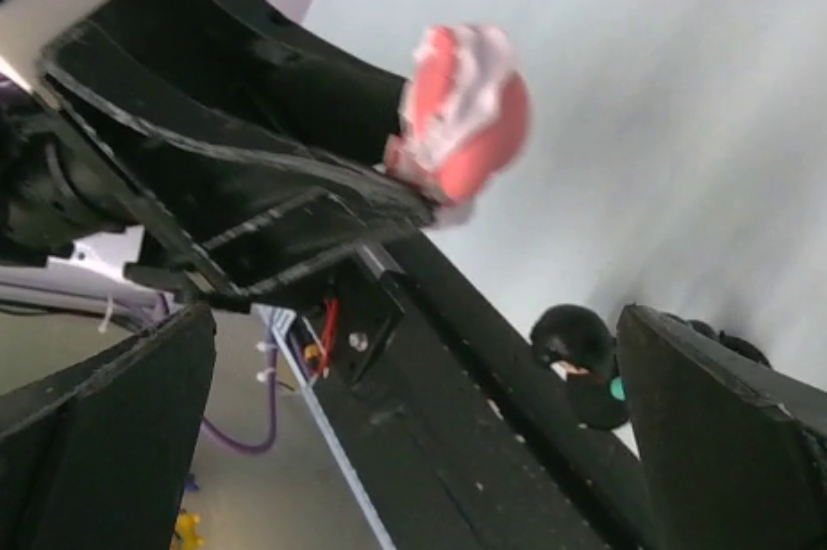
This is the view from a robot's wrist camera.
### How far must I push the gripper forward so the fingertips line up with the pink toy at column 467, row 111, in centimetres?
6.4 cm

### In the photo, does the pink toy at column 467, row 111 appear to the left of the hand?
no

